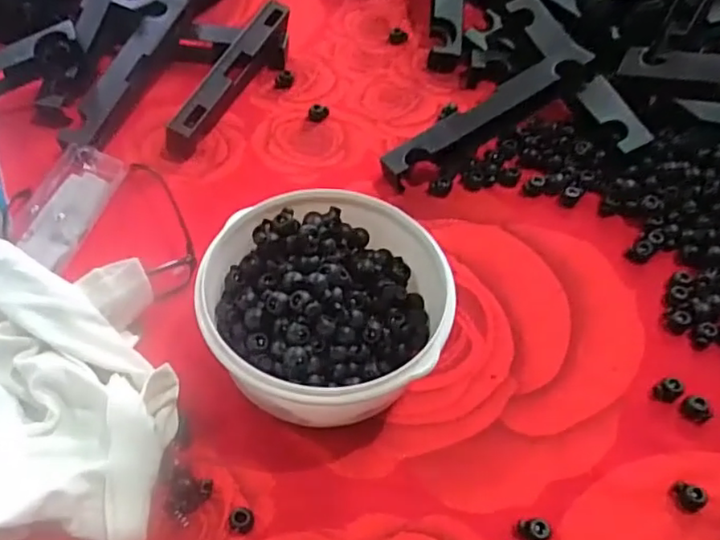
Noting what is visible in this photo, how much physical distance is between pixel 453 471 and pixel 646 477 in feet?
0.403

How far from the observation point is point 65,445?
37.1 cm

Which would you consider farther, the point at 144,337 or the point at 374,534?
the point at 144,337

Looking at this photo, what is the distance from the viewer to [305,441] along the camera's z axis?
1.352 ft

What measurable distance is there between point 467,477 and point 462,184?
26.2 centimetres

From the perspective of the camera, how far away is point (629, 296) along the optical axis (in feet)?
1.635

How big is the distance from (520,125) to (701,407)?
280 mm

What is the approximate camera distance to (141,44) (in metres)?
0.578

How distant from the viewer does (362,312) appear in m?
0.420

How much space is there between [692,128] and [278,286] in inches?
15.20

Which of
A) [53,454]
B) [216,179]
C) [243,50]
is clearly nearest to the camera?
[53,454]

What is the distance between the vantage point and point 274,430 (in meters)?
0.415

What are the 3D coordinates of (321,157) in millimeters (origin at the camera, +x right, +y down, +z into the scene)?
(-37, -99, 568)

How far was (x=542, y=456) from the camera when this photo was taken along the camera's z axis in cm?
41.7

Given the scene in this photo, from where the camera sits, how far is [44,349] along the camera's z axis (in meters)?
0.397

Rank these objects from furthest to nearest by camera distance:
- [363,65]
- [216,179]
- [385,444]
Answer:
[363,65], [216,179], [385,444]

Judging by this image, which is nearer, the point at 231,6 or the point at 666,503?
the point at 666,503

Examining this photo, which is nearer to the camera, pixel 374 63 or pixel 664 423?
pixel 664 423

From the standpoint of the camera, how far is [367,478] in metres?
0.399

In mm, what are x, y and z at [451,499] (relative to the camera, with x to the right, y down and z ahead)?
(59, 151, 396)

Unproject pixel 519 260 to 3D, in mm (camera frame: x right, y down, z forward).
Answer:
(125, -5, 509)

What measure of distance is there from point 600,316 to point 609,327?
1.1 cm

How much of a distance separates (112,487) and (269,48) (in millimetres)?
450
